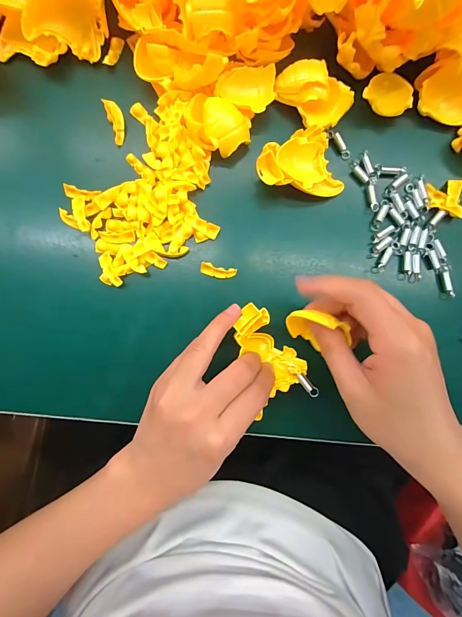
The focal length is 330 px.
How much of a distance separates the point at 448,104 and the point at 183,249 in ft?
0.830

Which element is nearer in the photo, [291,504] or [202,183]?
[202,183]

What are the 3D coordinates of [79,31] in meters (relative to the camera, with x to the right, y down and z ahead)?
(-0.125, -0.228, 0.257)

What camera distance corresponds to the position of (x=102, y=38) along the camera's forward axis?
26.4 centimetres

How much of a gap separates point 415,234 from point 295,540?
0.283m

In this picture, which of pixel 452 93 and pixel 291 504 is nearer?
pixel 452 93

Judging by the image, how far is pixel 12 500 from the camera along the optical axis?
0.426 metres

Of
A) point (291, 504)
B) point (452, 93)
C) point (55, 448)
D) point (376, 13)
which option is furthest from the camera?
point (55, 448)

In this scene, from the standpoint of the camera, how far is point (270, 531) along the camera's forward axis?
30.1 cm

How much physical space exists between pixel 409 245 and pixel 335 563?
28.6cm

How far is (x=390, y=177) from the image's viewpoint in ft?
0.934

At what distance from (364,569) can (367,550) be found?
0.017 m

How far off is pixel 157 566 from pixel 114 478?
0.111 meters

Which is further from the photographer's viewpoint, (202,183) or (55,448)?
(55,448)

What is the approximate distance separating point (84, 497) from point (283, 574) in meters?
0.176

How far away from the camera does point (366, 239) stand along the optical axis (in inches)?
11.22

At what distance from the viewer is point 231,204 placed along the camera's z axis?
0.302 m

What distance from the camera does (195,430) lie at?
0.199 m

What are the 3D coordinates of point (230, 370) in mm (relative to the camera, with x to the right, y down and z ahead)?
(-1, 40, 217)

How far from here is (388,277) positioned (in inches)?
11.28

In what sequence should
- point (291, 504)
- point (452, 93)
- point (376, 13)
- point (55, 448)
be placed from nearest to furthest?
point (376, 13)
point (452, 93)
point (291, 504)
point (55, 448)

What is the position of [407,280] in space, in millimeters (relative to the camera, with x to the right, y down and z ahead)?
(151, -25, 285)

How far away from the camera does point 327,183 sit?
0.893 feet
